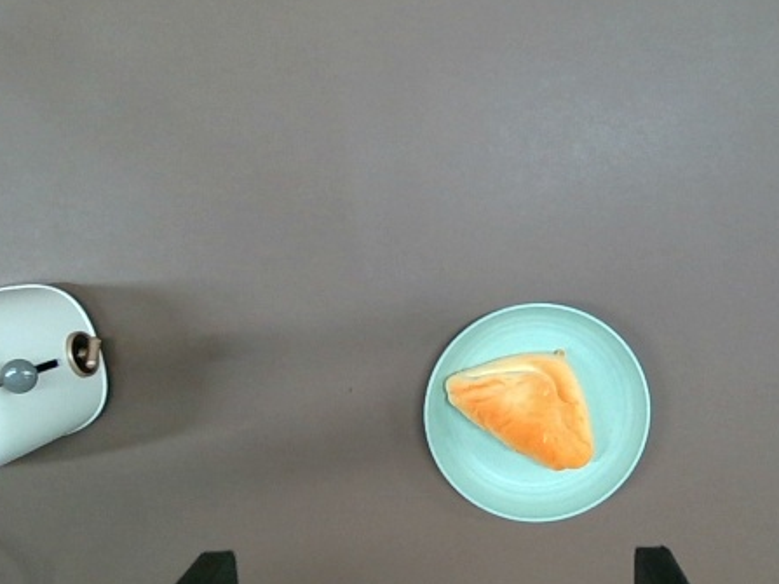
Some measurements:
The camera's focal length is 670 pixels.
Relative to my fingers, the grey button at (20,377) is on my left.
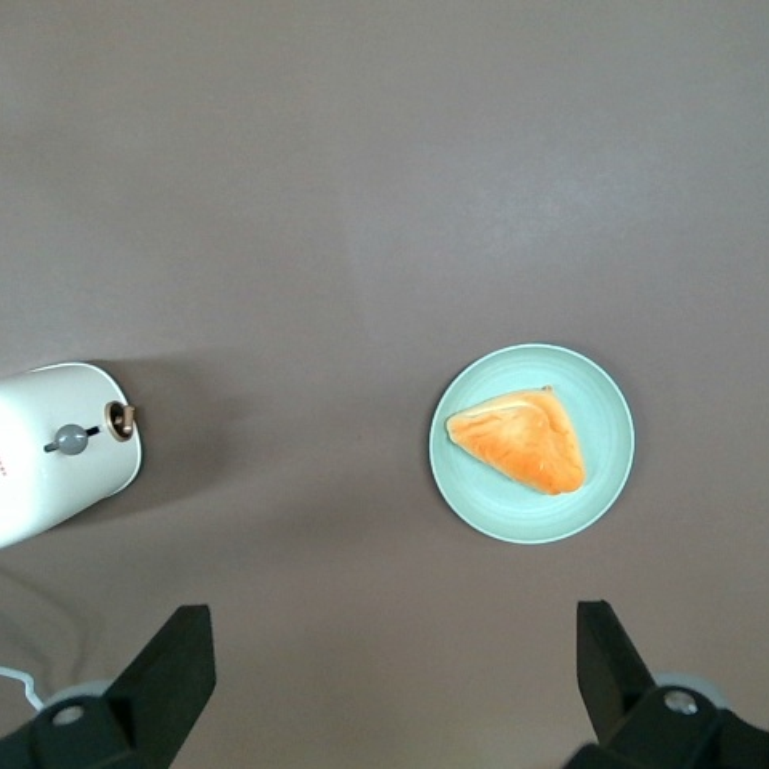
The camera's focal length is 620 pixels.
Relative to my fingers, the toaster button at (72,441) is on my left.
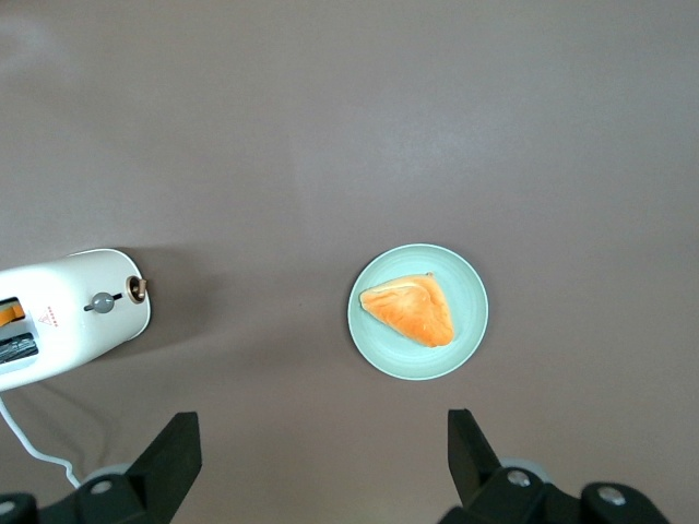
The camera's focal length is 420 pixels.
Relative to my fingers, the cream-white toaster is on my left.
